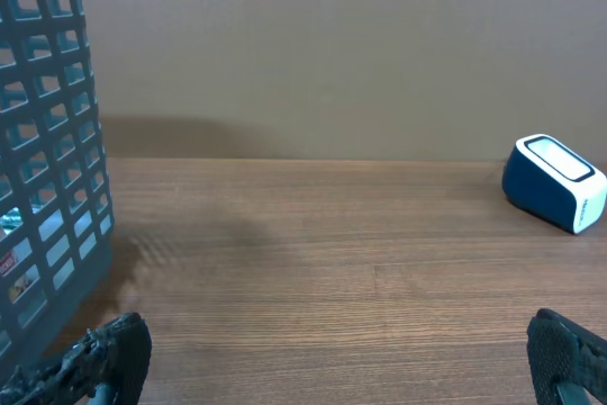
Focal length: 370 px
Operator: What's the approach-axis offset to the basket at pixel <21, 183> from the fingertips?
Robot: Roughly 13.3 cm ahead of the tips.
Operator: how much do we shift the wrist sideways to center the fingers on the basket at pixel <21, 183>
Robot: 19.5 cm to the left to line up with the basket at pixel <21, 183>.
